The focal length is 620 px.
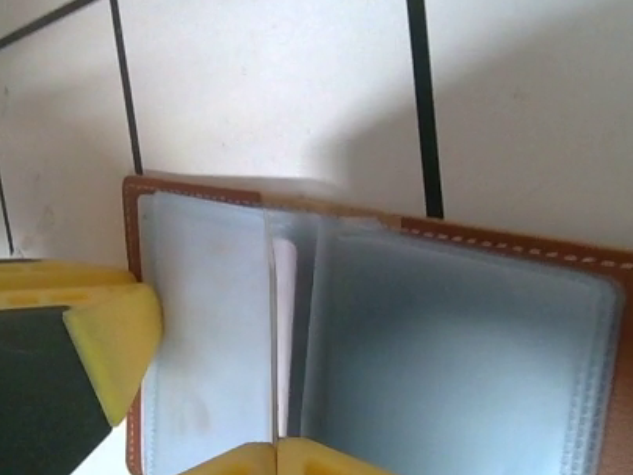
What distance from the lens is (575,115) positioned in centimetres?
11.2

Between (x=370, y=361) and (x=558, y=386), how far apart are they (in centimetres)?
4.1

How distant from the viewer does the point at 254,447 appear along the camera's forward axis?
8.6 centimetres

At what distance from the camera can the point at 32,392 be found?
5.70 inches

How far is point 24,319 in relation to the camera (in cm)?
14.2

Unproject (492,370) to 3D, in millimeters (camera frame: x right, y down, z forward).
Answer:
(34, 26, 124)

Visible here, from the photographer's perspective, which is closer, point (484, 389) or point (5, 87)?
point (484, 389)

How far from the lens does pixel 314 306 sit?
14.9 centimetres

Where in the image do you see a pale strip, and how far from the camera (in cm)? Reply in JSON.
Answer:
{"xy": [284, 336], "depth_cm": 15.6}

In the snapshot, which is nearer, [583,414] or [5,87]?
[583,414]

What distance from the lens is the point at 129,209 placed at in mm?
195

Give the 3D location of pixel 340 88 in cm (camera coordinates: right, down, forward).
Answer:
(0.5, -3.3, 14.0)

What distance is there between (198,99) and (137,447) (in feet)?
0.403

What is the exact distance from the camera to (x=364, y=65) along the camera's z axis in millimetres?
136

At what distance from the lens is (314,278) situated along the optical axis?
0.148 meters

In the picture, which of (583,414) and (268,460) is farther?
(583,414)

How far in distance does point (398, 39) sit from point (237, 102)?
0.160 feet
